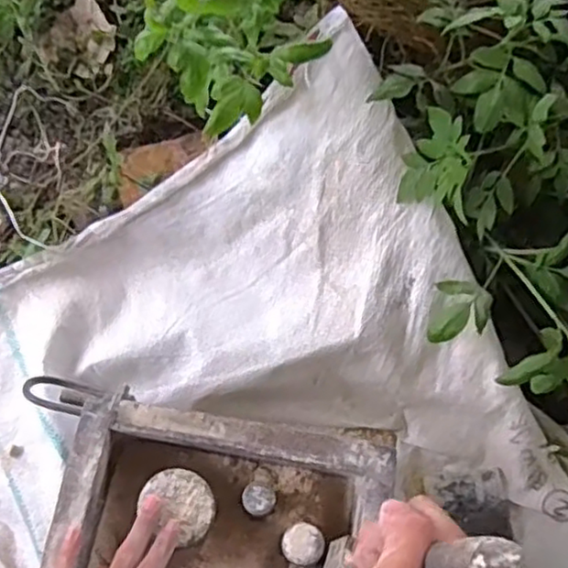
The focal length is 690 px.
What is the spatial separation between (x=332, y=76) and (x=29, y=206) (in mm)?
338

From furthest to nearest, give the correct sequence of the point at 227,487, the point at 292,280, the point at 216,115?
the point at 292,280, the point at 227,487, the point at 216,115

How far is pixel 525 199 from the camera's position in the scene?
64.2 cm

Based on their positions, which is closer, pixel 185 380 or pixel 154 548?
pixel 154 548

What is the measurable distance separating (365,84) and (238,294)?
216 mm

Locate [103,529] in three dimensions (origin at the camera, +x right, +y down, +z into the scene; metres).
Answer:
(-0.148, 0.203, 0.550)

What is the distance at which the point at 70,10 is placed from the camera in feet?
2.727

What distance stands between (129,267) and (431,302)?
0.942 feet

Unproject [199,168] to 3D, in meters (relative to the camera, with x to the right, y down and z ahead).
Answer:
(-0.078, -0.105, 0.631)

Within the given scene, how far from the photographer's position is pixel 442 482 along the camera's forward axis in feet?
2.163

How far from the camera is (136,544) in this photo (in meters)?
0.491

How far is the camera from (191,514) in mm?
519

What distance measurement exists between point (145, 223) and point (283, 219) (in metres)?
0.133

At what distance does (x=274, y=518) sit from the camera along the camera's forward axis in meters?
0.559

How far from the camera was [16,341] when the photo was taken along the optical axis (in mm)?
660

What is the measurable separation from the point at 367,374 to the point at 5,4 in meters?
0.602

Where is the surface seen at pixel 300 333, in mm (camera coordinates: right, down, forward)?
(14, 44, 620)

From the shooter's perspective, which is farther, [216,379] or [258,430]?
[216,379]

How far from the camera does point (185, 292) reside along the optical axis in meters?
0.656

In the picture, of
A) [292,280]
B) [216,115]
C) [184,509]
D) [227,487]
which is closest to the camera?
[216,115]

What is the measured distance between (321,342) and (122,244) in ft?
0.700

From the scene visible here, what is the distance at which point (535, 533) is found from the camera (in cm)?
64.7

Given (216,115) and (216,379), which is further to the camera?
(216,379)
